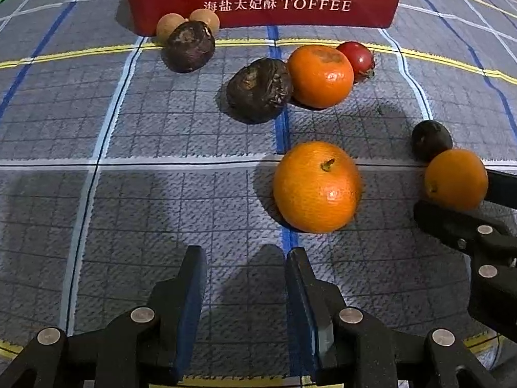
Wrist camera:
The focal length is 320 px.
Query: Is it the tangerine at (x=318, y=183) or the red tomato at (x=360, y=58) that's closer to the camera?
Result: The tangerine is closer to the camera.
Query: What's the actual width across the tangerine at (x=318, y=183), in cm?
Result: Maybe 3.9 cm.
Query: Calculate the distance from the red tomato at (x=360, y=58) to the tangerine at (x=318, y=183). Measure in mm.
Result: It's about 109 mm.
